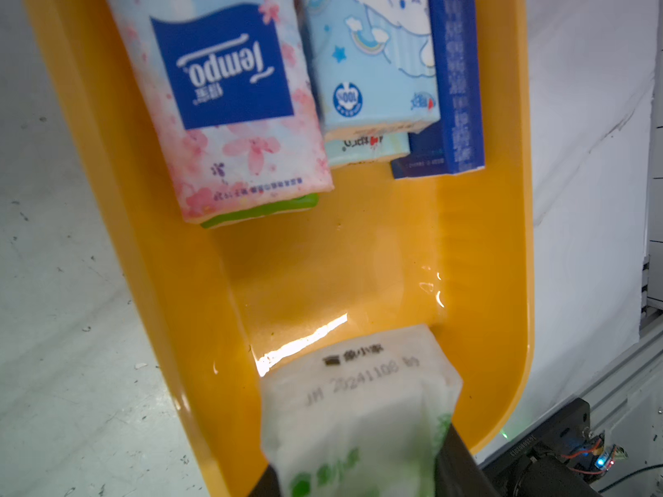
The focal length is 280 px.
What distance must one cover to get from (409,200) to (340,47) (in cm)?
9.4

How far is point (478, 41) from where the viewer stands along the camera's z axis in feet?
0.36

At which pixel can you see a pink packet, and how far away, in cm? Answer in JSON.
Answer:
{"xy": [228, 107], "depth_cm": 8.7}

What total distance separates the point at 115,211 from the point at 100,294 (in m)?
0.08

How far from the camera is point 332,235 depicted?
0.16m

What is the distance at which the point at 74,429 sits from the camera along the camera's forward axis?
0.462ft

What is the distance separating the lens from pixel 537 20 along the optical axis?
18.4cm

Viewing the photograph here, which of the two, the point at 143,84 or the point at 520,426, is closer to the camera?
the point at 143,84

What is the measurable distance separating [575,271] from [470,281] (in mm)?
177

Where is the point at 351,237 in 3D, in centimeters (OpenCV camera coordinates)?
(1.3, -0.6, 16.4)

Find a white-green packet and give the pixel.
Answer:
(357,399)

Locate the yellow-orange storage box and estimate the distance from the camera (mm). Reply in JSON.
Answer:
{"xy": [508, 259], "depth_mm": 132}

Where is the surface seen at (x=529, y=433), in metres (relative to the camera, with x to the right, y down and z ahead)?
(0.198, 0.173, 0.260)

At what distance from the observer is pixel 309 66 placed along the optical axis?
96 millimetres

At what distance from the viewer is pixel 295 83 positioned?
0.09m

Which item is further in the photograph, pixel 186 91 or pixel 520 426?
pixel 520 426

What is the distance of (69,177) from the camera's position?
12.6 centimetres

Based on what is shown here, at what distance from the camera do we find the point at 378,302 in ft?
0.57

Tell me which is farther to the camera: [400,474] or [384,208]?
[384,208]

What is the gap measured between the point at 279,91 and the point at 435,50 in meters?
0.06
